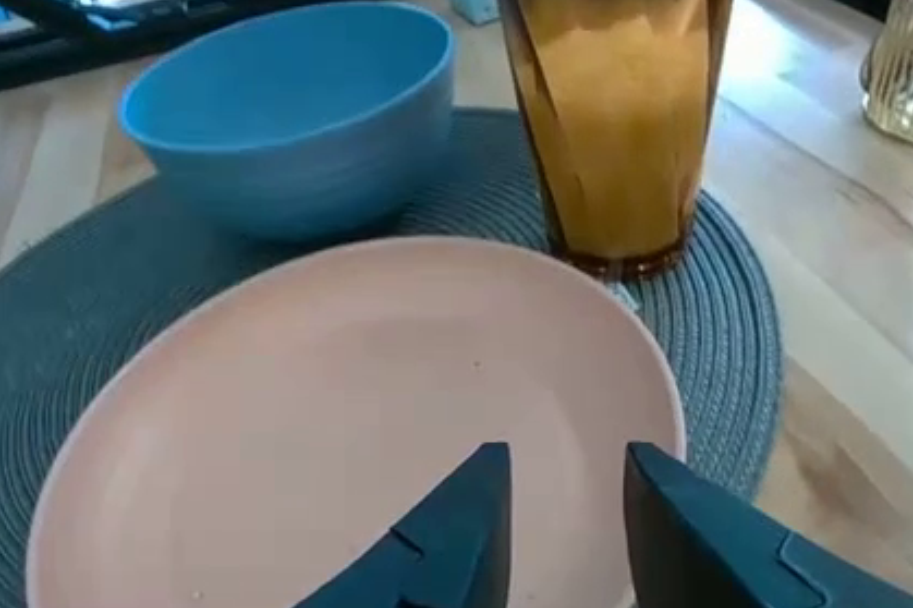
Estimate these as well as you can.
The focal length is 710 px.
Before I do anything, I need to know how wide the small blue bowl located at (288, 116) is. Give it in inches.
Best guess: 4.9 in.
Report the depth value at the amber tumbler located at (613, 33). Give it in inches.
It's roughly 9.0 in from the lens.
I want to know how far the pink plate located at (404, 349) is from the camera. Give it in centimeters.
That's 27.8 cm.
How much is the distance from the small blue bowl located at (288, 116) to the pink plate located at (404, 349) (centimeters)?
Looks like 18.3 cm.
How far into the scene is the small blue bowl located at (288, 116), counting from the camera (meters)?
The camera is 0.381 m from the small blue bowl located at (288, 116).
